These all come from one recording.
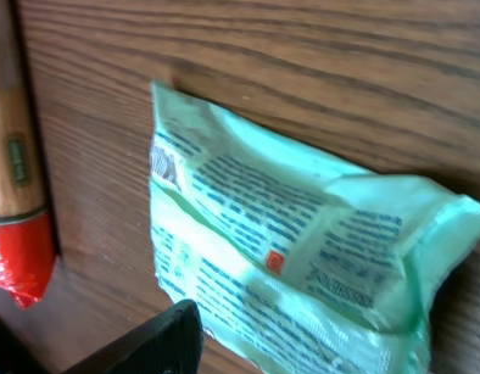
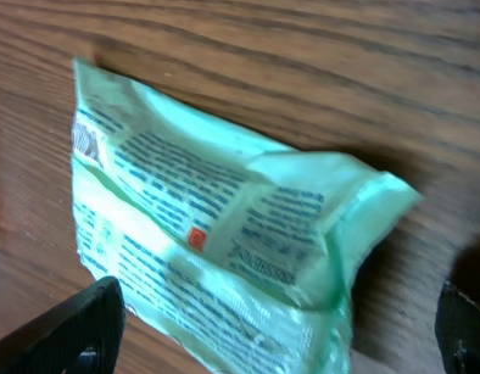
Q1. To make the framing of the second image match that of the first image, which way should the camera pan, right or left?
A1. left

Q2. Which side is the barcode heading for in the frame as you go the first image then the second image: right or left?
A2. left

